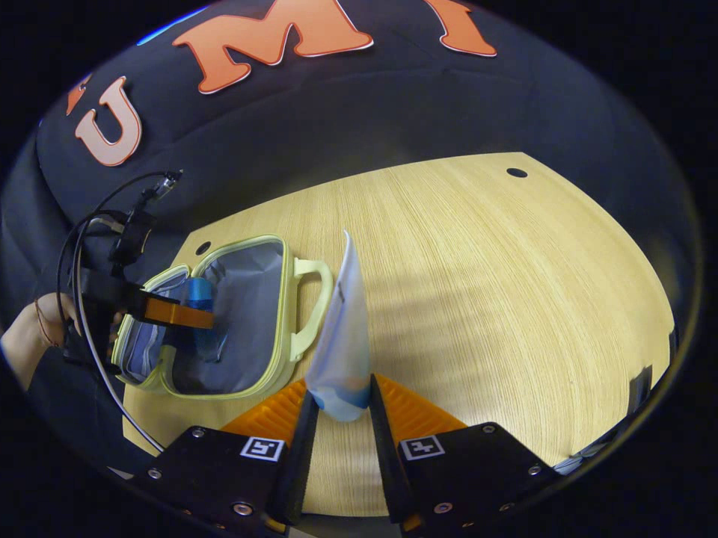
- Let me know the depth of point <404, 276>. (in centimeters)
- about 36.2 cm
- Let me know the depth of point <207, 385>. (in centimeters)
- about 26.8 cm
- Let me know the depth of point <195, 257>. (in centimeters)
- about 56.6 cm
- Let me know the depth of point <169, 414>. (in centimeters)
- about 24.0 cm
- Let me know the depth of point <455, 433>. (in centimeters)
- about 6.7 cm
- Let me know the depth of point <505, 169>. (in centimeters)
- about 50.9 cm
